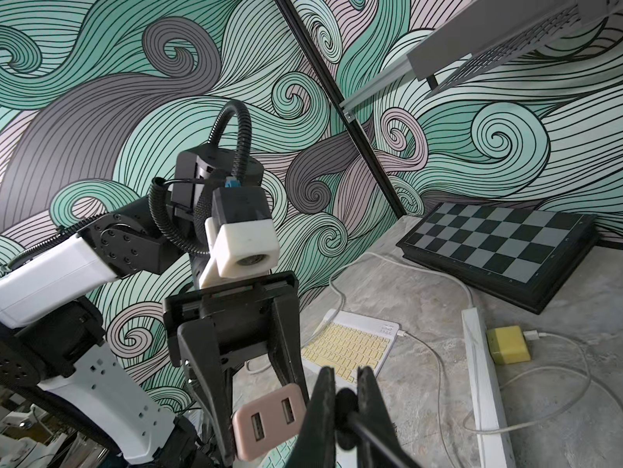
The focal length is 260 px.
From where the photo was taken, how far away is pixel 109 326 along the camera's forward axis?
73.4cm

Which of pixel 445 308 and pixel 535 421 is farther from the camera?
pixel 445 308

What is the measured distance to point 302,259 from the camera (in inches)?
33.85

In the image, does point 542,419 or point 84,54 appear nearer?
point 542,419

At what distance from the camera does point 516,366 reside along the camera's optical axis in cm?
32.9

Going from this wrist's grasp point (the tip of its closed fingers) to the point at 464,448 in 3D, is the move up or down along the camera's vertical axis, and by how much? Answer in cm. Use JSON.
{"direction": "down", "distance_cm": 19.7}

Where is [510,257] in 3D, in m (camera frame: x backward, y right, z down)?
(-0.413, 0.342, 0.038)

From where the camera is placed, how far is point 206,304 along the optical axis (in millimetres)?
209

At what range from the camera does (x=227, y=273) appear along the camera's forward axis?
0.17 metres

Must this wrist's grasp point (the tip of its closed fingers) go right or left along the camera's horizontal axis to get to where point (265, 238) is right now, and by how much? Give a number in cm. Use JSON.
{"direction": "left", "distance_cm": 4.0}

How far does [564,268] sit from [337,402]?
1.543 ft

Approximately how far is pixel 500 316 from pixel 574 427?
162 millimetres

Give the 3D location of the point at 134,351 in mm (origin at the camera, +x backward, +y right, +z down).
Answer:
(-762, -462, 290)

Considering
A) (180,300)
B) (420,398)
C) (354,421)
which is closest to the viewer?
(354,421)

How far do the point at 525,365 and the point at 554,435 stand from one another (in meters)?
0.08

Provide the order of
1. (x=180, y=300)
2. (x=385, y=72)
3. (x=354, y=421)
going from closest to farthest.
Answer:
(x=354, y=421) < (x=180, y=300) < (x=385, y=72)

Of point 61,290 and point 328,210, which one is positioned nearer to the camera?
point 61,290

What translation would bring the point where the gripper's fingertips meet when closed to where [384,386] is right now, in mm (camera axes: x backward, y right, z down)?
(-349, 116, 196)

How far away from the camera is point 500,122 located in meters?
0.43

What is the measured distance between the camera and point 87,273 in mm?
295

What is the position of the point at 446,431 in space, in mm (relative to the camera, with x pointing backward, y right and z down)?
(-332, 180, 245)

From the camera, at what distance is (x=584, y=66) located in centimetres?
29.5

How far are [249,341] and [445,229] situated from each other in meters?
0.52

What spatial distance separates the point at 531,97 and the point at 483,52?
0.21 m

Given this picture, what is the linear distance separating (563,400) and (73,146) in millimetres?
990

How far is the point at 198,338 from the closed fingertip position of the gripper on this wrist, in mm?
133

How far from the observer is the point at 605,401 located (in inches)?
9.74
